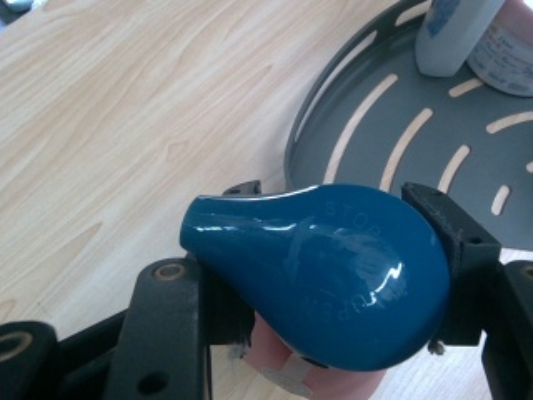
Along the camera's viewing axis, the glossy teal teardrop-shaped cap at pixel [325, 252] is 7 centimetres out.
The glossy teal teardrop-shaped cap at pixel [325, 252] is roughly 5 centimetres across.
